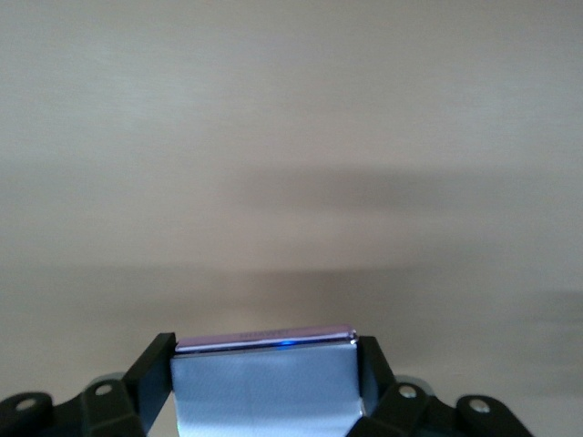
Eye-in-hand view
Operator: What's the depth of the spot at pixel 198,236 in this frame?
Robot: 0.275 meters.
Operator: Could you estimate how far the phone @ 264,378 is from the camera?
Robot: 0.136 meters.
Operator: Judge whether the spot at pixel 296,198 lies more than 0.5 meters away from the camera. Write 1 for yes and 0 for no.
Robot: 0
Operator: Please compute the straight-line distance between the phone @ 264,378 and the spot at pixel 248,359.
Robot: 0.010 meters.
Operator: Say the depth of the spot at pixel 248,359.
Robot: 0.135 meters.
Operator: The spot at pixel 60,221 is how far from the spot at pixel 296,198?
Robot: 0.182 meters.
